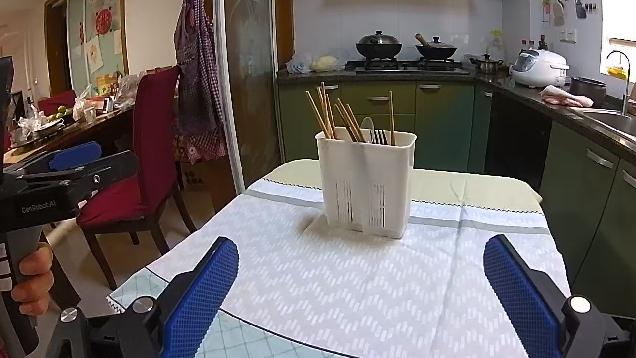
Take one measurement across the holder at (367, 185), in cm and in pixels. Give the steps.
Physical size ~ 13.6 cm
Edge pixels: (321, 177), (408, 185)
Size in pixels = sqrt((408 - 321)**2 + (185 - 177)**2) = 87 px
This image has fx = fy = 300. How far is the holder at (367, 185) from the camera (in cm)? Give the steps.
Distance from the camera = focal length * physical size / size in pixels = 300 * 13.6 / 87 = 46.9 cm
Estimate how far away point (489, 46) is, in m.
2.220
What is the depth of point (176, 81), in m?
1.273
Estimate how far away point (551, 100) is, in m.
1.062
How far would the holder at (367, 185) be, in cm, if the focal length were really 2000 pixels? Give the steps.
Distance from the camera = focal length * physical size / size in pixels = 2000 * 13.6 / 87 = 312.6 cm
